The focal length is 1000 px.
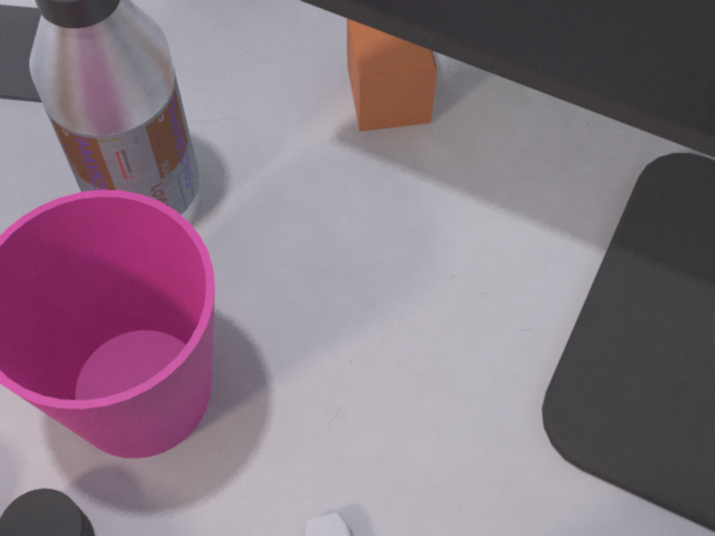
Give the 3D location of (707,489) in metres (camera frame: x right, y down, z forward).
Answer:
(0.140, 0.089, 0.399)

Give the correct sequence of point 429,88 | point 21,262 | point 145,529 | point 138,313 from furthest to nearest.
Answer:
1. point 429,88
2. point 138,313
3. point 145,529
4. point 21,262

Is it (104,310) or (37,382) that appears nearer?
(37,382)

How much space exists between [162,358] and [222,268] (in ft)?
0.171

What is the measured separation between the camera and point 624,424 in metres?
0.412

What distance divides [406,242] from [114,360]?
0.142 metres

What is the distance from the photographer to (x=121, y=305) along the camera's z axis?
16.59 inches

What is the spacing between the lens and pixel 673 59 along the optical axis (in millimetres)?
317

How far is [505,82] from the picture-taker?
510mm

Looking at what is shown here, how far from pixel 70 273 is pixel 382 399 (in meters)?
0.139

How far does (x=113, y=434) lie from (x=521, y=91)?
269 millimetres

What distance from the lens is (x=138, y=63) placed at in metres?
0.371

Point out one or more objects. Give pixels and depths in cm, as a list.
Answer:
- block [389,79]: 46.1 cm
- cup [109,319]: 42.6 cm

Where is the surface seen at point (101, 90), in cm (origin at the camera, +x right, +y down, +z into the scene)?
(-9.4, -6.5, 36.8)

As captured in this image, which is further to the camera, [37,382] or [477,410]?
[477,410]

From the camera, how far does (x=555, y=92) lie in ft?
1.166

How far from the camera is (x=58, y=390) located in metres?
0.404

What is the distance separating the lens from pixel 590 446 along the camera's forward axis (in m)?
0.408
